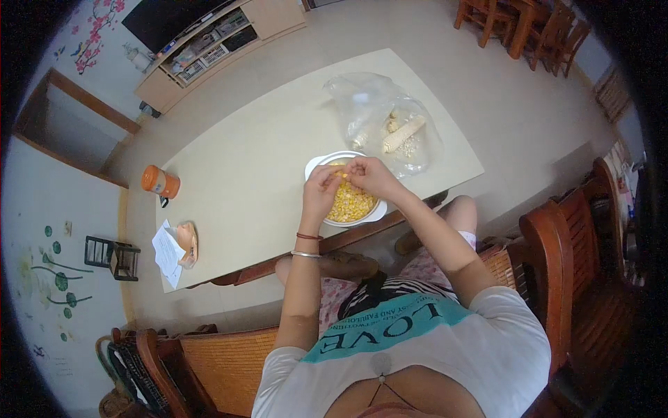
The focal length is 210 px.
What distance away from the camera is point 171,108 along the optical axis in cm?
162.8

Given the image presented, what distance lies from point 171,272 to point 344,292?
0.674 meters

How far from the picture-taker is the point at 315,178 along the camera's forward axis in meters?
0.412

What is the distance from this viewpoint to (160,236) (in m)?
0.692

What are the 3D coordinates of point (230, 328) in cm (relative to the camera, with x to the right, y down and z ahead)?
(-59.4, 69.5, 110.0)

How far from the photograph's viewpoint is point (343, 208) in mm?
477

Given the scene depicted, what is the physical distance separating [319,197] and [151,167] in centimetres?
71.7

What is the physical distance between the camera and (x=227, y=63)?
62.09 inches

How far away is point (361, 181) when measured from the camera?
39.3 centimetres

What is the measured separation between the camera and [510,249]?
1.716 ft

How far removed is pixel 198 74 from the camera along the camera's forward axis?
164.2cm

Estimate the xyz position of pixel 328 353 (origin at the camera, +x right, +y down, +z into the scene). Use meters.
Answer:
(0.004, 0.190, 0.254)

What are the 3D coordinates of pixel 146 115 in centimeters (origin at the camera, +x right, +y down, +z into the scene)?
(-214.6, -120.5, 163.3)

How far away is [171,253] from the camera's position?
2.209 feet
